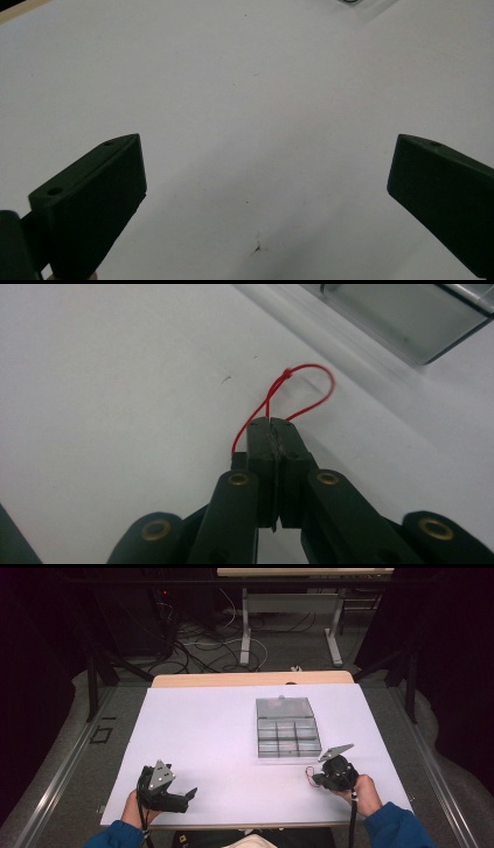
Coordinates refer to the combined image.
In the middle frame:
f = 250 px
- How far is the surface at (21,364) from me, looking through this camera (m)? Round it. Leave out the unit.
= 0.14
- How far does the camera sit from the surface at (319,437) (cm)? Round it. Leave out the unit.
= 12
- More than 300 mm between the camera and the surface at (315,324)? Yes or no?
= No
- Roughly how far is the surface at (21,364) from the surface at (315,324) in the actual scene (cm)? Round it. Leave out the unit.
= 17
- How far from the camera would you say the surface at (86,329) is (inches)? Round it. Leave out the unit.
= 6
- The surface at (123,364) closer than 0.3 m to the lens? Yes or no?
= Yes
